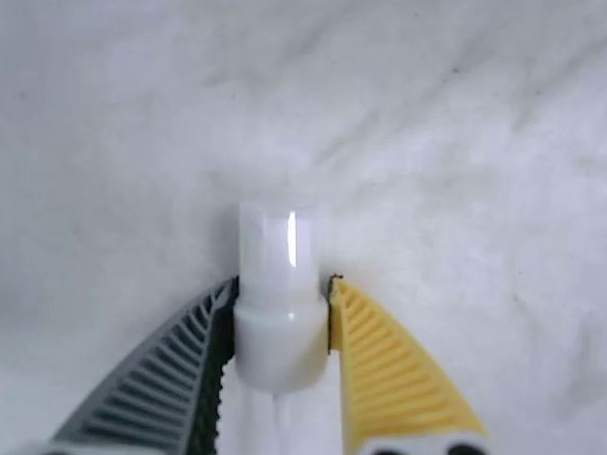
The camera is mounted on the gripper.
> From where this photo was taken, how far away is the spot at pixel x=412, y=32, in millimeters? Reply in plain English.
Close to 116 millimetres.
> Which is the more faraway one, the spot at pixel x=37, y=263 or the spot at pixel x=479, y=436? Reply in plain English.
It would be the spot at pixel x=37, y=263.
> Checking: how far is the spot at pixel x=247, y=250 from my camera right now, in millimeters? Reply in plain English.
It's roughly 116 millimetres from the lens.
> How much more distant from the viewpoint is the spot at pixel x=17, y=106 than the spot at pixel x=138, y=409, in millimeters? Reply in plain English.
Approximately 32 millimetres.
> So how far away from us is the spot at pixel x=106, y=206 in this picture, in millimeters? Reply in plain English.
Roughly 122 millimetres.
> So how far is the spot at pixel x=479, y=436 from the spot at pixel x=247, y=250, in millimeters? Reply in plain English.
I'd say 64 millimetres.
